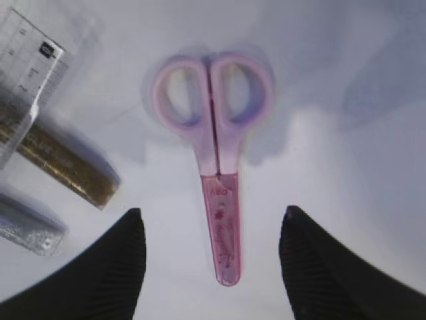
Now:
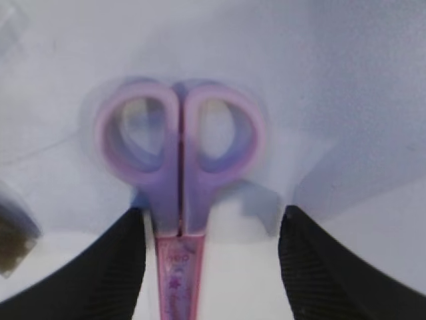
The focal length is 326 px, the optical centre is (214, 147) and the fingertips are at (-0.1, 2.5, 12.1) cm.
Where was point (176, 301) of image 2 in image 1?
[222, 230]
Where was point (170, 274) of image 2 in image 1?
[214, 207]
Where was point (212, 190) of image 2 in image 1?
[238, 135]
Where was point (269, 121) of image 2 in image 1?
[275, 79]
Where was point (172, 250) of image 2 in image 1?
[214, 186]
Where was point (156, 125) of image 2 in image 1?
[192, 90]
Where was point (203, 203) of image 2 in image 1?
[233, 146]
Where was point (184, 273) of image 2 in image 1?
[225, 206]
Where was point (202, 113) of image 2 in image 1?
[224, 76]
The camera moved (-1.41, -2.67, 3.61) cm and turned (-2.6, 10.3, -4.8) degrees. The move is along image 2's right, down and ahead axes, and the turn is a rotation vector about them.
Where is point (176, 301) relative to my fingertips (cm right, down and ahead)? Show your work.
Match in image 1: (222, 230)
Lens distortion: small
Without the rotation = (222, 230) rotated by (2.6, -10.3, 4.8) degrees = (157, 213)
Shift in y = 213 - 301 = -88 px
Pixels from centre = 213 - 147 = 66 px
Depth = (focal length × move down - pixels from centre × move ahead) / shift = (326 × (-2.67) - 66 × 3.61) / (-88) = (-870.42 - 238.26) / (-88) = -1108.68 / (-88) = 12.6 cm
Right of the camera = (x - centre x) × depth / focal length = (176 - 214) × 12.6 / 326 = -1.5 cm
Down from the camera = (y - centre y) × depth / focal length = (301 - 147) × 12.6 / 326 = 6.0 cm
Offset = (right, down, depth) - fingertips = (-1.5, 6.0, 12.6) - (-0.1, 2.5, 12.1) = (-1.4, 3.5, 0.5) cm
Between the fingers? no
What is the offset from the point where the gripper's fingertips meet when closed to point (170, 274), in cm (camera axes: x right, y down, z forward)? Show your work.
Match in image 1: (214, 207)
Lens distortion: small
Without the rotation = (214, 207) rotated by (2.6, -10.3, 4.8) degrees = (151, 190)
Shift in y = 190 - 274 = -84 px
Pixels from centre = 190 - 147 = 43 px
Depth = (focal length × move down - pixels from centre × move ahead) / shift = (326 × (-2.67) - 43 × 3.61) / (-84) = (-870.42 - 155.23) / (-84) = -1025.65 / (-84) = 12.2 cm
Right of the camera = (x - centre x) × depth / focal length = (170 - 214) × 12.2 / 326 = -1.6 cm
Down from the camera = (y - centre y) × depth / focal length = (274 - 147) × 12.2 / 326 = 4.8 cm
Offset = (right, down, depth) - fingertips = (-1.6, 4.8, 12.2) - (-0.1, 2.5, 12.1) = (-1.5, 2.3, 0.1) cm
Between the fingers? no
